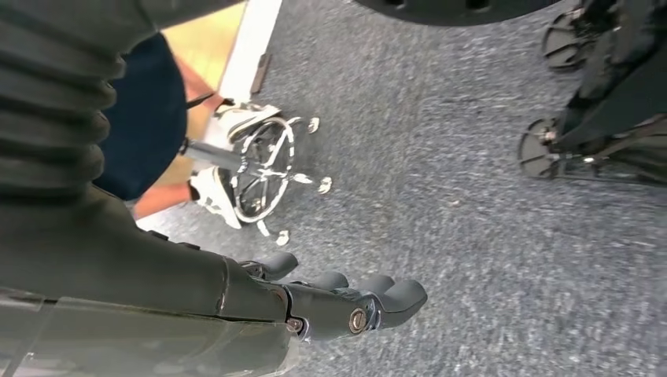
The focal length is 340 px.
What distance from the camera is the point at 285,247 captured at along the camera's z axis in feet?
3.587

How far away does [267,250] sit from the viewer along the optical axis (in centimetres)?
115.4
